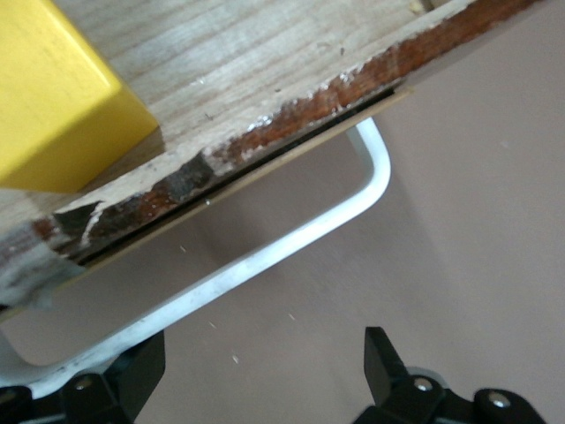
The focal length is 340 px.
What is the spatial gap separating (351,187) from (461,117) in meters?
0.116

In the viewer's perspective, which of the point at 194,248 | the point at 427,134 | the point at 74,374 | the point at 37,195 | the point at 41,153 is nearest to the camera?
the point at 41,153

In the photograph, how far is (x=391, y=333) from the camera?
0.285 metres

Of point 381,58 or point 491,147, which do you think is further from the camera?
point 491,147

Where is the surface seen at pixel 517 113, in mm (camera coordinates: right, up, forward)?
(206, 91, 300)

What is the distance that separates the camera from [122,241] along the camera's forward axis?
0.112m

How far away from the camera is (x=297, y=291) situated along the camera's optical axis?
0.278 meters

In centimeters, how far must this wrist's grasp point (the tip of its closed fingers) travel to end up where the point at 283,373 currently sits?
12.9

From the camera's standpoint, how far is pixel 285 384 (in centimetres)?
27.5

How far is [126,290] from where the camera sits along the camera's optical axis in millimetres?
263

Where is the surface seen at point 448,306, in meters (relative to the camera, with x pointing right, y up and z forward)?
(0.140, -0.078, 0.291)

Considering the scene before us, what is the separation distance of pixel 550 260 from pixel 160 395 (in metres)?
0.350

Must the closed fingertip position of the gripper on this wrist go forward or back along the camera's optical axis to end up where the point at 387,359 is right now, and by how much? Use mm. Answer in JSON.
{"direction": "back", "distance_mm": 42}

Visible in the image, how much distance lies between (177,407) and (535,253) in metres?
0.330

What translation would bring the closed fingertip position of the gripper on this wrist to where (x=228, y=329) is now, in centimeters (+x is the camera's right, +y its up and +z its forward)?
(-3.5, -2.8, 10.7)

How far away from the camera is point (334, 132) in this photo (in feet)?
0.407

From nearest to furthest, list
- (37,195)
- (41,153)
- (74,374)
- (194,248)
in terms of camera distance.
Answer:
(41,153) → (74,374) → (37,195) → (194,248)

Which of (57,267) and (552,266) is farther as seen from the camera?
(552,266)

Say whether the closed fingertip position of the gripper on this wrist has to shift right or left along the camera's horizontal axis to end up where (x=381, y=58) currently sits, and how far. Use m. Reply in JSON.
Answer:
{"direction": "right", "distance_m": 0.039}

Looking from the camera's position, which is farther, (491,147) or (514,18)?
(491,147)

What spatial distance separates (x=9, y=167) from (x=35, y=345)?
22.4cm

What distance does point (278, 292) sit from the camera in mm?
276

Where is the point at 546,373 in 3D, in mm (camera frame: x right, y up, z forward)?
(229, -138, 299)

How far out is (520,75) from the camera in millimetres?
301

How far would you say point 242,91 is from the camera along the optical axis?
0.533 ft

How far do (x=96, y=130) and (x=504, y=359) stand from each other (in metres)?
0.348

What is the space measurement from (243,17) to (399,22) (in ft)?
0.254
